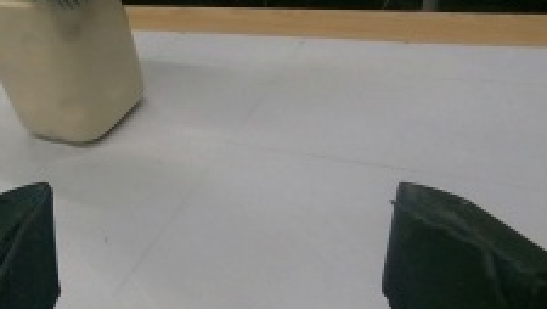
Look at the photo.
Depth to the cup at (57, 64), please.
A: 19.4 in
B: 8.2 in
C: 12.6 in
Answer: C
Find the depth of the surface at (139, 91).
A: 15.3 in
B: 3.8 in
C: 6.1 in
D: 9.6 in
Answer: A
Let me know the depth of the surface at (399, 40).
A: 18.8 in
B: 12.0 in
Answer: A
What is the true 3D distance from the surface at (66, 147) to the cup at (57, 64)?
A: 2.8 in
B: 0.6 in
C: 1.3 in
D: 0.3 in
Answer: A
